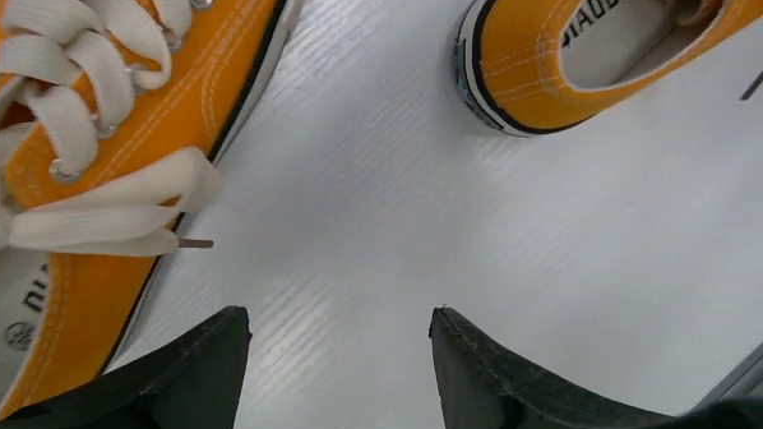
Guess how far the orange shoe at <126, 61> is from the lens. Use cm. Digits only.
13.8

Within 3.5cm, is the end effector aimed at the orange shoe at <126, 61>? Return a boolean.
False

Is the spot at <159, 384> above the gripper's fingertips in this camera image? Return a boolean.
False

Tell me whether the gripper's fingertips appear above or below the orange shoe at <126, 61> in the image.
Below

